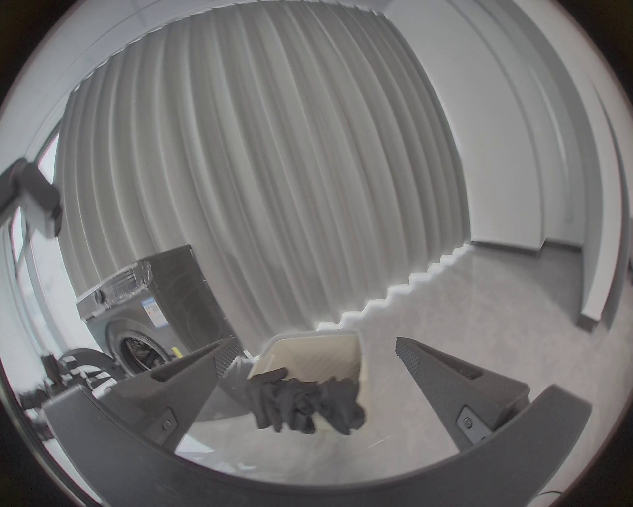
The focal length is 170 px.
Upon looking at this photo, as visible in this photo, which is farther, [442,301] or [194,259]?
[442,301]

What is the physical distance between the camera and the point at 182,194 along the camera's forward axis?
2.421ft

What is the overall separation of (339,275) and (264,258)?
1.540ft

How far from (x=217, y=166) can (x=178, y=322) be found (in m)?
0.764

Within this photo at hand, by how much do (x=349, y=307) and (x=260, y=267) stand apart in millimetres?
649

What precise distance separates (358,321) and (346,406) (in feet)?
2.611

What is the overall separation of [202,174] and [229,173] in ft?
0.481

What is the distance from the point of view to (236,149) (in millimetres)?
771

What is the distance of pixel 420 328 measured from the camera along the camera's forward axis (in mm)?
831

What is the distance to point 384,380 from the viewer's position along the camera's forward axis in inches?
24.76

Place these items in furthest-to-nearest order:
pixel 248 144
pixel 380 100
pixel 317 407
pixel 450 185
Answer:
pixel 450 185, pixel 380 100, pixel 248 144, pixel 317 407

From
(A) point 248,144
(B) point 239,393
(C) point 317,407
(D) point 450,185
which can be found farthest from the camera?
(D) point 450,185

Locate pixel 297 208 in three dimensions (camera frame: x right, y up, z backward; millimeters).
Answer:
(-102, 238, -894)

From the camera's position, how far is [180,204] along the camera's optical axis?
735 millimetres

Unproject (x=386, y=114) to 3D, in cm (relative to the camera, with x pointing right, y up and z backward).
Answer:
(47.1, 94.7, -91.8)

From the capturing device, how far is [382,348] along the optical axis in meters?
0.813

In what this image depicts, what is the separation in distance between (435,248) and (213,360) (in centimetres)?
157.4

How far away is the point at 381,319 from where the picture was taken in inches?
40.58

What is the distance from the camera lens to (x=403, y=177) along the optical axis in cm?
105.0

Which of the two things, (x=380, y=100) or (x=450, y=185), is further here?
(x=450, y=185)

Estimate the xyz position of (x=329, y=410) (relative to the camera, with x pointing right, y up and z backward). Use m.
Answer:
(0.033, -0.402, -0.341)

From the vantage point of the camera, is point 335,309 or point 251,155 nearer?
point 251,155

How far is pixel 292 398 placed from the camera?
1.266 ft
